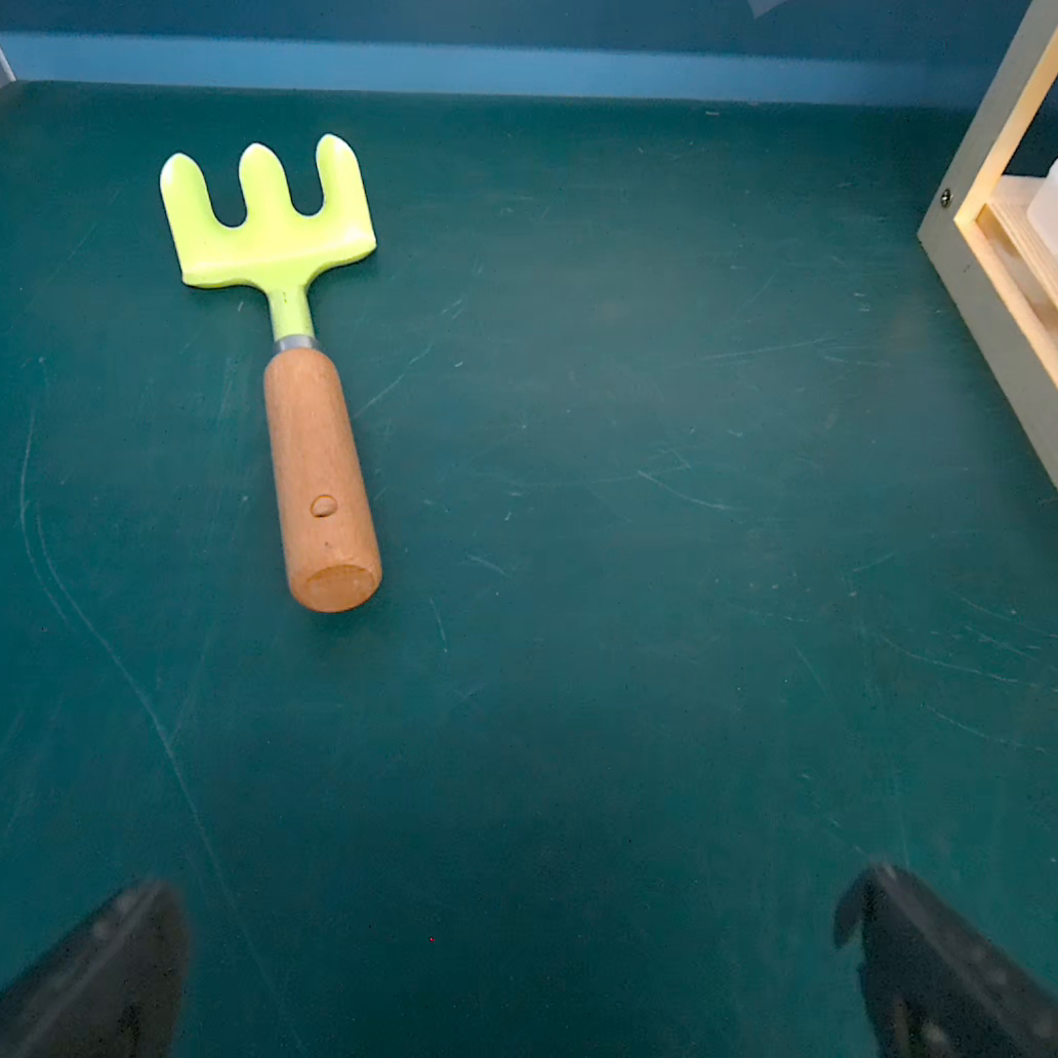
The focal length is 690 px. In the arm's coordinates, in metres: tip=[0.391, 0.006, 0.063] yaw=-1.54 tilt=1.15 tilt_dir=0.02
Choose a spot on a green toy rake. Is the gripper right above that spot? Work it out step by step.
Green toy rake: pixel (319, 466)
Going straight down, the gripper lands at: (514, 936)
Offset right in the picture ≈ -0.050 m
Offset up in the picture ≈ 0.092 m
Picture right, in the arm's axes = (cos(yaw), sin(yaw)) = (cos(-1.54), sin(-1.54)) = (0.031, -1.000)
Picture up, in the arm's axes = (-sin(yaw), cos(yaw)) = (1.000, 0.031)
Move = offset right × picture right + offset up × picture up = -0.050 × (0.031, -1.000) + 0.092 × (1.000, 0.031) = (0.090, 0.053) m
Goal = tip + move = (0.391, 0.006) + (0.090, 0.053) = (0.481, 0.059) m
Length of the move = √(0.090² + 0.053²) = 0.104 m
Lined up (within 0.02 m)? 0.104 ≥ 0.02, so no
